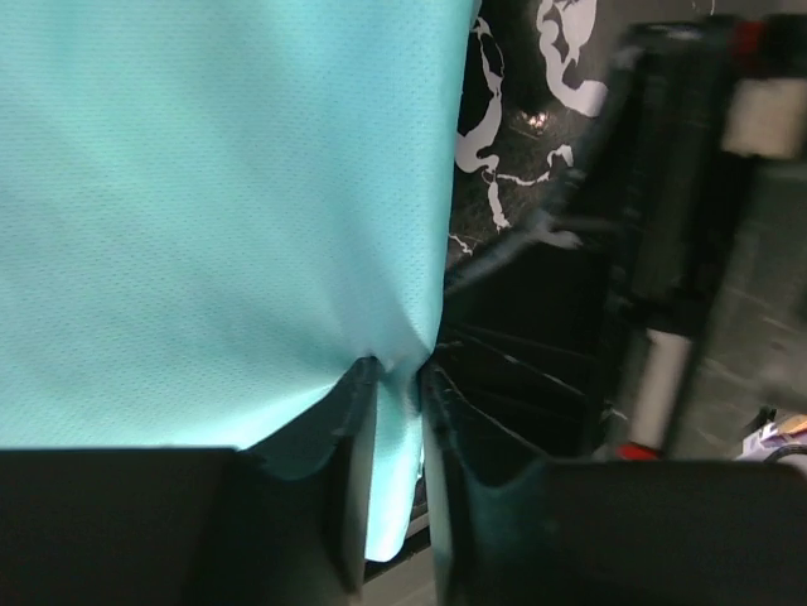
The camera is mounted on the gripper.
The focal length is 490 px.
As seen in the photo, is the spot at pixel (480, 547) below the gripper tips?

Yes.

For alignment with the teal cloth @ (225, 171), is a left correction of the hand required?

Yes.

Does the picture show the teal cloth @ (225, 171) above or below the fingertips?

Above.

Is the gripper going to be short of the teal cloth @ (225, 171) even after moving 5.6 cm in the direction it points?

No.

